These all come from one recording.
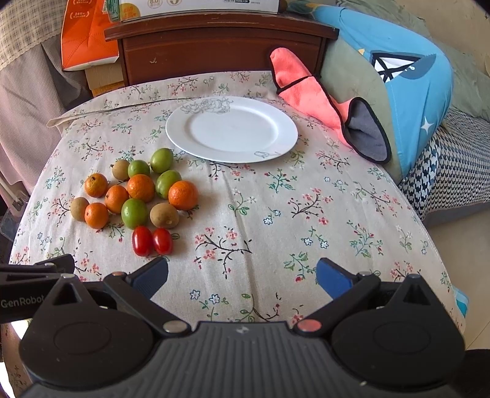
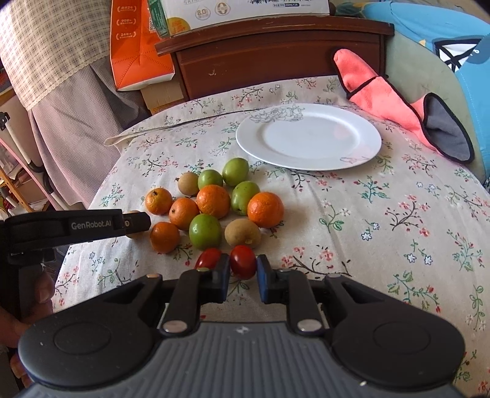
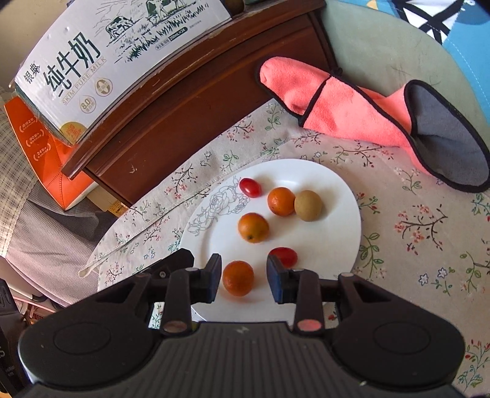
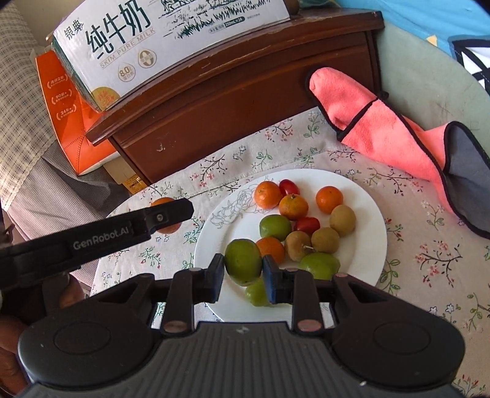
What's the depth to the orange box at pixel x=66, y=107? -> About 372 mm.
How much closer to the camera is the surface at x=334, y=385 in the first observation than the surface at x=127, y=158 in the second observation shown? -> 332 mm.
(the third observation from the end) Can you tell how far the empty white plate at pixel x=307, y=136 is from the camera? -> About 299 mm.
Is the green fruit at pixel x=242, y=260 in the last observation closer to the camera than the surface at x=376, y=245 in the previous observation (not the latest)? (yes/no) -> Yes.
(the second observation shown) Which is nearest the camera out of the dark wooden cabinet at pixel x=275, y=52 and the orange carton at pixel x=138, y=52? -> The dark wooden cabinet.
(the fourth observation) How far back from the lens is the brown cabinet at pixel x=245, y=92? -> About 293 mm.
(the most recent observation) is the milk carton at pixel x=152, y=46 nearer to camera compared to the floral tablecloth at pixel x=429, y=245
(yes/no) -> No.
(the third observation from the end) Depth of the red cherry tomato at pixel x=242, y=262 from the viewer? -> About 132 mm.
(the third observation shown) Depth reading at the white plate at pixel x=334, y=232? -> About 195 mm.
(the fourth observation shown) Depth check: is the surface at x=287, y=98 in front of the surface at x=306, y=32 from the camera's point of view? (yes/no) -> No.
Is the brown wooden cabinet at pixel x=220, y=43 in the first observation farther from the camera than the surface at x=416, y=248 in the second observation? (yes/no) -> Yes.
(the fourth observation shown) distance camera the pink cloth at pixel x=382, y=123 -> About 246 mm.
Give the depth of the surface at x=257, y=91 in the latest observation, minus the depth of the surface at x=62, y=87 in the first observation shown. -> -109 mm.
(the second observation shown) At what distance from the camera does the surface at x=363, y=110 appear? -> About 363 mm.
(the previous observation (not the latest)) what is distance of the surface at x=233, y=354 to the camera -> About 46 mm.
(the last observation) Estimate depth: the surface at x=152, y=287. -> About 83 mm.
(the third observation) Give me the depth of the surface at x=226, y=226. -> About 269 mm.
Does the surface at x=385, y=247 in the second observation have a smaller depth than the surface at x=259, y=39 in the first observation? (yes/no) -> Yes.
